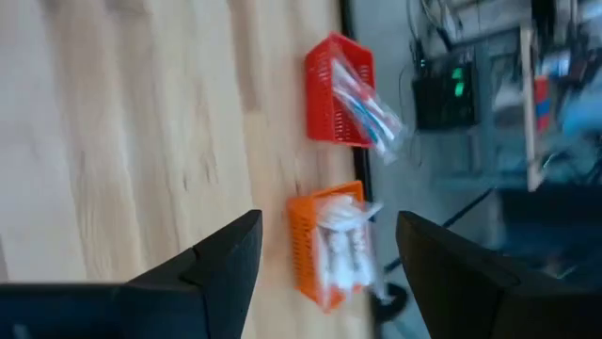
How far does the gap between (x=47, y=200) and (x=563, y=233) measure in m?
3.78

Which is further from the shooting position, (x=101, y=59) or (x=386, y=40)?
(x=386, y=40)

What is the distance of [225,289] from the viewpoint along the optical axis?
0.07m

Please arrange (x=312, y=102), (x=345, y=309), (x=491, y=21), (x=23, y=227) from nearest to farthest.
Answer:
(x=23, y=227), (x=312, y=102), (x=345, y=309), (x=491, y=21)

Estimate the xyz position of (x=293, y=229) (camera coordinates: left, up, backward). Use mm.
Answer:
(11, -79, -409)

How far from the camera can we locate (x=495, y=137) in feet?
7.33

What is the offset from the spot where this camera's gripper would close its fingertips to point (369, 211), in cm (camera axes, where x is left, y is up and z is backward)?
(-8.1, -3.6, -29.9)

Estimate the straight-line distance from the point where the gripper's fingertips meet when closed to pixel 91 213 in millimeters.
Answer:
233

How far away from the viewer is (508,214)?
3.20m

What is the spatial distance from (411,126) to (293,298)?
2457 millimetres

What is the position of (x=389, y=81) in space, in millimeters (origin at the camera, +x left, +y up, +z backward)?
(-724, 726, -2477)

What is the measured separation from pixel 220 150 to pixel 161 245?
11.6 cm

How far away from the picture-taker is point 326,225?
37.3 cm

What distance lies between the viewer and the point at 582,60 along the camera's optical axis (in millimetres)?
1615

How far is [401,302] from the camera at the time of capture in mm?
545

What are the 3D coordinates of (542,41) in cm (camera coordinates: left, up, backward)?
(-134.4, 71.6, -167.9)

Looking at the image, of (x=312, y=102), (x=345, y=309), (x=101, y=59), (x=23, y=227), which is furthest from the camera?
(x=345, y=309)

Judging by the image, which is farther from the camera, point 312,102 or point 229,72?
point 312,102

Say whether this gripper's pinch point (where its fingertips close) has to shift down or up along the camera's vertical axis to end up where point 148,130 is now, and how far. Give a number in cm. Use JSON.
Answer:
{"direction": "up", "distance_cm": 5.7}

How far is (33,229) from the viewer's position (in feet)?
0.73

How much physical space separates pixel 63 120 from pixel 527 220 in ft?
12.49

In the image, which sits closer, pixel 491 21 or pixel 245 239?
pixel 245 239

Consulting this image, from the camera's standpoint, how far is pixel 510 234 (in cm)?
323.3

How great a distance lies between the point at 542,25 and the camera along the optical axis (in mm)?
1653

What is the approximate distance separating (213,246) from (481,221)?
4077 mm

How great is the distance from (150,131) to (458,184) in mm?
3309

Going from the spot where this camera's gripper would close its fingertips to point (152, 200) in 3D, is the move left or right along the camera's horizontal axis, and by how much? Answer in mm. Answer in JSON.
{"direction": "left", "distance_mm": 151}
